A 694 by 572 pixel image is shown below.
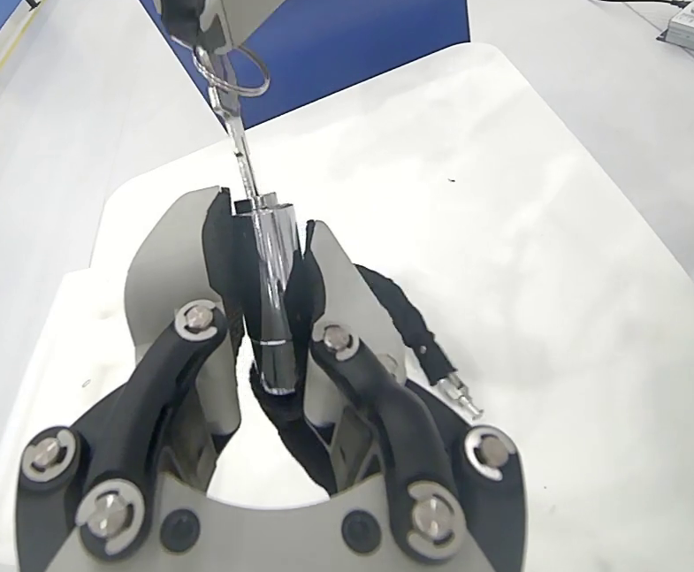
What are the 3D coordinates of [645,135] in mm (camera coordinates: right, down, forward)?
(738, -370, 1095)

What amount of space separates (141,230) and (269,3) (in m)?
0.53

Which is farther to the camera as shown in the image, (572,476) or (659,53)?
(659,53)

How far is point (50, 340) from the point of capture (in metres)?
0.44

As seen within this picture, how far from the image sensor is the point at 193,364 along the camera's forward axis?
83 mm

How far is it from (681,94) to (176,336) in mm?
1452

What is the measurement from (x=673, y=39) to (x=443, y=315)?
1.35m

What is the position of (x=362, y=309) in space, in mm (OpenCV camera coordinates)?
(3, 5, 100)

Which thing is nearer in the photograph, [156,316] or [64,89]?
[156,316]

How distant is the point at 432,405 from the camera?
8.7 centimetres

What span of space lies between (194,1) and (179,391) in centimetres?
8.6

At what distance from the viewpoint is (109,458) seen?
0.06m

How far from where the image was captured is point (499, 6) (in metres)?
1.51

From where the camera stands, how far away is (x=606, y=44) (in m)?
1.27

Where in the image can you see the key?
(240, 148)

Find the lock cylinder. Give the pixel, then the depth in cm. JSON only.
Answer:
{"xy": [276, 287], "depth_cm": 10.9}

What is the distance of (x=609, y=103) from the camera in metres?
1.17

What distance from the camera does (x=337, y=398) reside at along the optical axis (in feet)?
0.28

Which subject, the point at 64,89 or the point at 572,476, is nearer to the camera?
the point at 572,476
